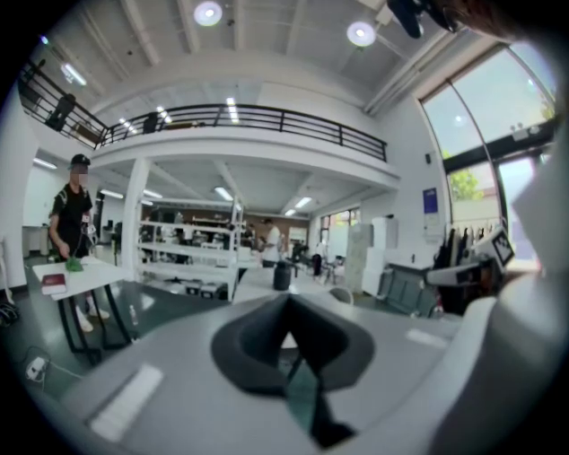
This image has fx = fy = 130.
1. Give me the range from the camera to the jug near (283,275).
36.2 inches or so.
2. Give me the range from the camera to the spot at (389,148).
97.9 inches or so.
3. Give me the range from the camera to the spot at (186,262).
101.1 inches or so.
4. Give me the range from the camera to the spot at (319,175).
114.4 inches or so.
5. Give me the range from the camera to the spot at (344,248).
186.6 inches or so.
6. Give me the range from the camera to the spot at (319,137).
90.5 inches or so.
